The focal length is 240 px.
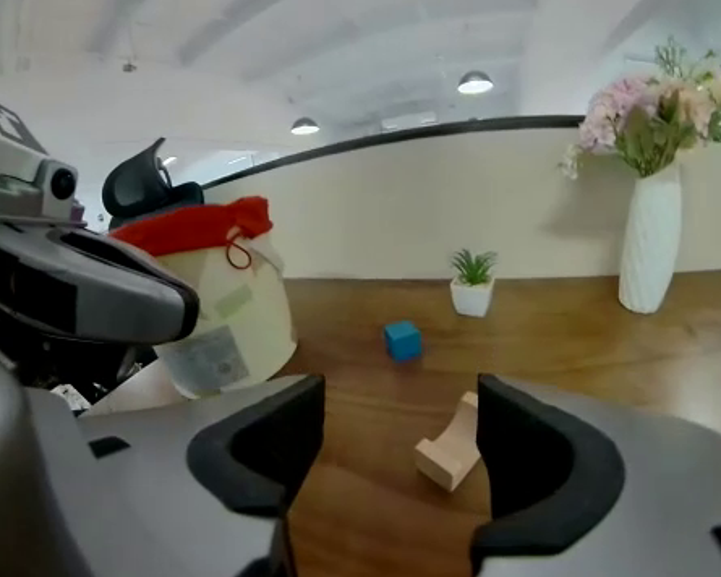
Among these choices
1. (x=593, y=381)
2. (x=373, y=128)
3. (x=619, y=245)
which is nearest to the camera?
(x=593, y=381)

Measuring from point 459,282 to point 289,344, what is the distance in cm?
23.1

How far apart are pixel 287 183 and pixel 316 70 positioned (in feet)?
15.552

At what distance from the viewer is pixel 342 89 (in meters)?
4.077

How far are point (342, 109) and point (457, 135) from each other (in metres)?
5.897

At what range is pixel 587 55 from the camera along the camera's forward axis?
1232 millimetres

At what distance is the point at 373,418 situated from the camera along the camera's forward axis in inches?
7.93

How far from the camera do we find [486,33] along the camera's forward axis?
2.181 meters

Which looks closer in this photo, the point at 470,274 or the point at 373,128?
the point at 470,274

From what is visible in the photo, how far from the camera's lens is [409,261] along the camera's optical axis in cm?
44.5

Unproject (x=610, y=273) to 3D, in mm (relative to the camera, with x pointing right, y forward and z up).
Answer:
(419, 288, 11)

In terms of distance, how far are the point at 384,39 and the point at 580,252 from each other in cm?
446.4

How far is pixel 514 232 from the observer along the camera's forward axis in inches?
13.44

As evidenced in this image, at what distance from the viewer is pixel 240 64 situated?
9.826 ft

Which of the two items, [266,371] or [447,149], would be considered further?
[447,149]

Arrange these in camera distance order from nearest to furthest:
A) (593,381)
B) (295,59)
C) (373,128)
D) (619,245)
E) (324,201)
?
(593,381) → (619,245) → (324,201) → (295,59) → (373,128)

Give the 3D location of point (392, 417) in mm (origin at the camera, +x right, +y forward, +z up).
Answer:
(25, 199, -110)

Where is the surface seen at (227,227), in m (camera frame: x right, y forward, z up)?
(-0.122, 0.209, 0.052)

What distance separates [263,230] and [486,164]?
0.336m

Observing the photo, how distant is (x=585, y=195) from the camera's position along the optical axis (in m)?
0.265

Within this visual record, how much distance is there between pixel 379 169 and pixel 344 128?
6.133 meters

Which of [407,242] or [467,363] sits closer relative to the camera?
[467,363]

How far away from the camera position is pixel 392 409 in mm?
206
